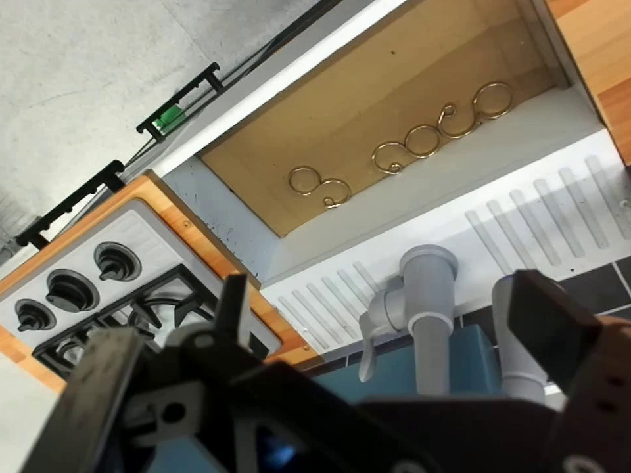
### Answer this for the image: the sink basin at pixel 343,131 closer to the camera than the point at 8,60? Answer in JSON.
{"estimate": true}

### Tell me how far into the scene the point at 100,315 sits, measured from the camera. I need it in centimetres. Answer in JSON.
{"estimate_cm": 52}

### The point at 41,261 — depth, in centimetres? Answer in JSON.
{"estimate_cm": 52}

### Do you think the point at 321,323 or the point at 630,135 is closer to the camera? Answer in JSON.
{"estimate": "point at 630,135"}

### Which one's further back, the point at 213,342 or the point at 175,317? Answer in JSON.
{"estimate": "point at 175,317"}

